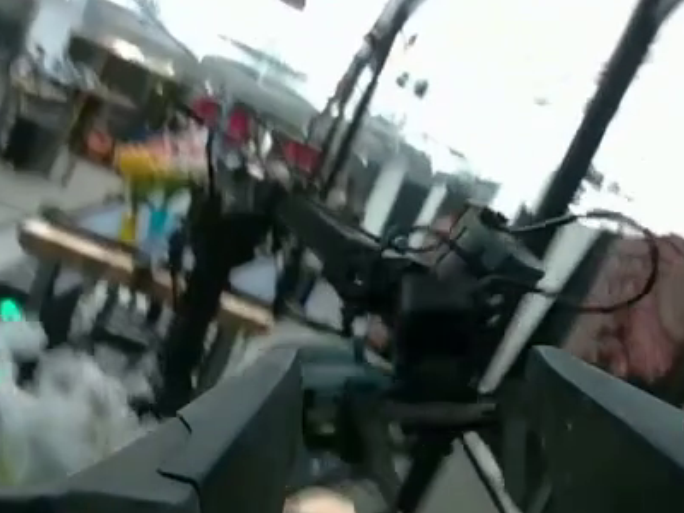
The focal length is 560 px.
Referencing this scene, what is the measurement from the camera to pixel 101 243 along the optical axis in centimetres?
174.7

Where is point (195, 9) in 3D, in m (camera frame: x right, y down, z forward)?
(-1.384, -2.346, 5.414)

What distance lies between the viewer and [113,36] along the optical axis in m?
5.44

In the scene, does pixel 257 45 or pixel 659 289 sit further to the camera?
pixel 257 45

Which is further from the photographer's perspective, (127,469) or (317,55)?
(317,55)

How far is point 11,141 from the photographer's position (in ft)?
17.61

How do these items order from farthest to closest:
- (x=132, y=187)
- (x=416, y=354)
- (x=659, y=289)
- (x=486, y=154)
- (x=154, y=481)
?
(x=486, y=154) > (x=659, y=289) > (x=132, y=187) > (x=416, y=354) > (x=154, y=481)

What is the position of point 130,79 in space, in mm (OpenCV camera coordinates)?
(-2058, -1726, 5575)

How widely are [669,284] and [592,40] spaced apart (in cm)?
208.2

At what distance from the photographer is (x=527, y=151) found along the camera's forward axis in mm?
5154

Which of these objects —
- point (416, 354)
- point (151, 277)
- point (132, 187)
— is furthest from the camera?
point (132, 187)

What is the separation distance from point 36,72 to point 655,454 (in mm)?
6241

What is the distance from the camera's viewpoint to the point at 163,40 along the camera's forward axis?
17.978 feet

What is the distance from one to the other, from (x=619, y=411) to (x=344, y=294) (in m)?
0.41

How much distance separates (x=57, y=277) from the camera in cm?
175.8

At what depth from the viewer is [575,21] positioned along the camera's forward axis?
145.94 inches

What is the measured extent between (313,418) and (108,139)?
5967mm

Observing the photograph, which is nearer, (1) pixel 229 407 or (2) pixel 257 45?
(1) pixel 229 407

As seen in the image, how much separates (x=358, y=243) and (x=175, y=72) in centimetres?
563.8

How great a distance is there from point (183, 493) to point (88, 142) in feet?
20.63

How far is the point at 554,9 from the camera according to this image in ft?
12.13

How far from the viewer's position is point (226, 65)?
5571 millimetres

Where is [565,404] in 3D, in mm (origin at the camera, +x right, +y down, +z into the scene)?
(36, 24, 87)
